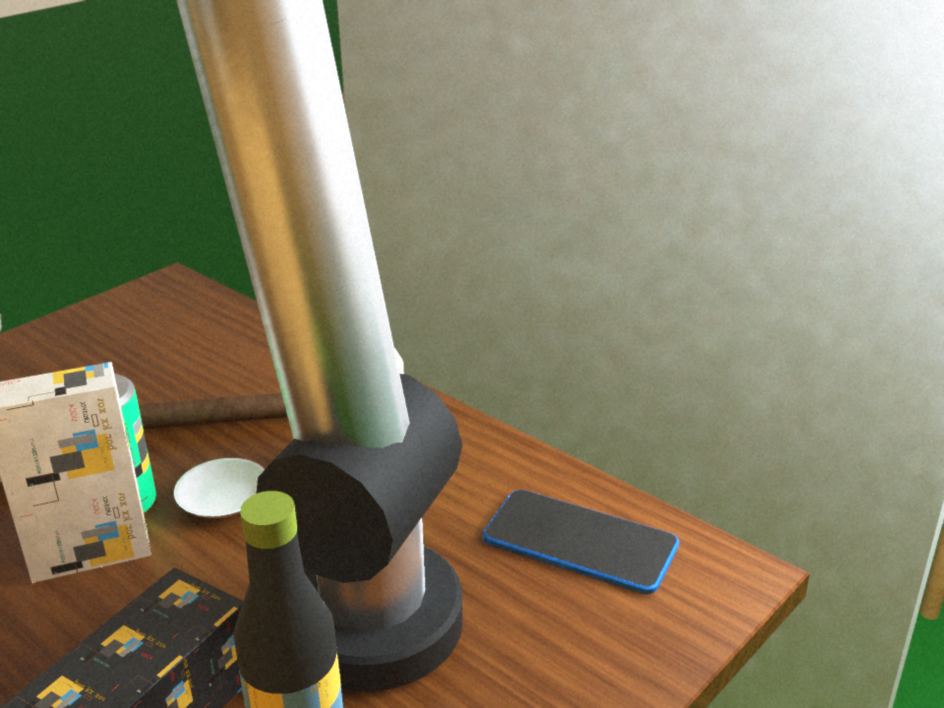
Please report the distance between the lens and the point at (78, 564). Answer in centimetres.
89.9cm.

Say whether the bottle at (282, 617) sits closer to the lens than the bowl at (217, 487) does. (yes/no)
Yes.

What depth does the camera see the phone at (582, 541) at, in centimetres?
91.7cm.

Along the viewing direction, how far away is the box at (70, 472), in centimetres?
85.4cm.

Distance from camera: which is greater, the point at (602, 294) or the point at (117, 502)?
The point at (602, 294).

depth of the point at (450, 555)
Answer in centimetres.
91.7cm.

Please report the distance between the lens and the point at (318, 406). Answer in centimetres.
70.0cm.

What's the 3D distance the bottle at (282, 617) to the phone at (582, 541), in centimetres?
35.5cm.

